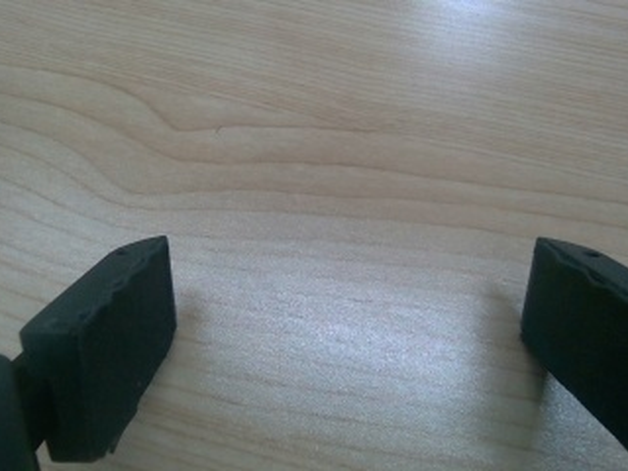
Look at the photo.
[request] Quick one: depth of point <156, 210>?
A) 11.7 cm B) 20.4 cm C) 6.7 cm D) 3.8 cm
[reply] A
[request] how far point <4, 73> from point <399, 452>
A) 16.6 cm B) 10.2 cm
[reply] A
[request] Estimate the distance from the camera to point <322, 91>.
A) 3.3 cm B) 8.5 cm C) 5.3 cm D) 13.8 cm
[reply] D
[request] Let me know the depth of point <399, 452>.
A) 9.0 cm B) 13.9 cm C) 5.8 cm D) 21.5 cm
[reply] A
[request] Find the real distance, not the image one, between point <322, 91> and point <267, 187>.
A) 4.0 cm B) 1.1 cm C) 2.1 cm D) 7.8 cm
[reply] A
[request] Depth estimate for point <4, 73>, please.
A) 14.2 cm B) 22.6 cm
[reply] A
[request] What is the depth value of point <281, 387>?
A) 9.6 cm B) 1.8 cm C) 5.5 cm D) 3.2 cm
[reply] A
[request] between point <267, 187> and point <177, 415> which is further from camera
A) point <267, 187> B) point <177, 415>
[reply] A
